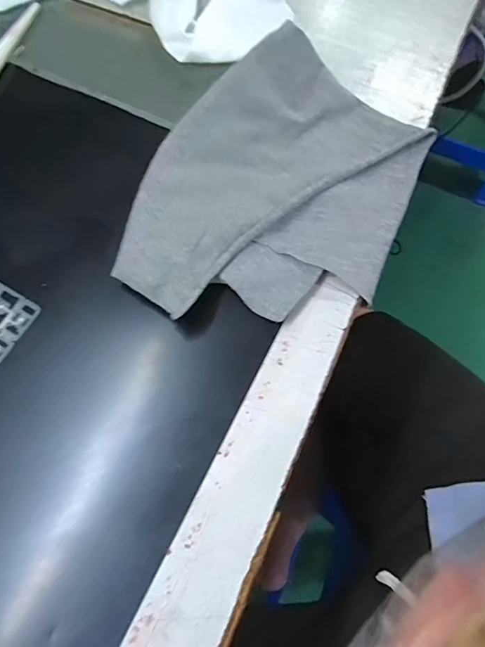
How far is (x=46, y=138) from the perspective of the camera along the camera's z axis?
28.7 cm

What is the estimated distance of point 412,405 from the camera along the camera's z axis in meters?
0.601

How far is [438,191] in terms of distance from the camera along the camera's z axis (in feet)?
4.136

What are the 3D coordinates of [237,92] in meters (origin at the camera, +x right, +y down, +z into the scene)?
(-0.002, -0.131, 0.258)

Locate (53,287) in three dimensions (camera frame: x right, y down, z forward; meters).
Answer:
(-0.105, -0.020, 0.251)

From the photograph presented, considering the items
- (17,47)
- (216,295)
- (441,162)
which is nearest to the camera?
(216,295)

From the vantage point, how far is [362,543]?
545 millimetres

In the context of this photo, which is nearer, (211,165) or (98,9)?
(211,165)

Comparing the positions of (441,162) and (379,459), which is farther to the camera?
(441,162)

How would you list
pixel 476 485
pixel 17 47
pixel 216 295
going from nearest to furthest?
pixel 216 295
pixel 17 47
pixel 476 485

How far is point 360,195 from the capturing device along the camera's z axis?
26.4 cm

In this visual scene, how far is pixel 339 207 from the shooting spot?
258mm

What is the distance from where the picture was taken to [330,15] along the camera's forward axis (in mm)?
320

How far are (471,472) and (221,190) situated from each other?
18.82 inches

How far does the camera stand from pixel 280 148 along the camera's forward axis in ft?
0.876

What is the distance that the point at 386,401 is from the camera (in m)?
0.615

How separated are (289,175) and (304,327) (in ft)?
0.298

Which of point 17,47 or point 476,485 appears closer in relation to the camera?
point 17,47

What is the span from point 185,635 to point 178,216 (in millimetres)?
201

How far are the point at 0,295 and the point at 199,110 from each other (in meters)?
0.151

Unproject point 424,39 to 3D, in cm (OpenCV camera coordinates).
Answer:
(12.5, -19.5, 31.2)

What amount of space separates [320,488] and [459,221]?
0.970 metres

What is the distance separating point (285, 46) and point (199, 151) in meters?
0.077
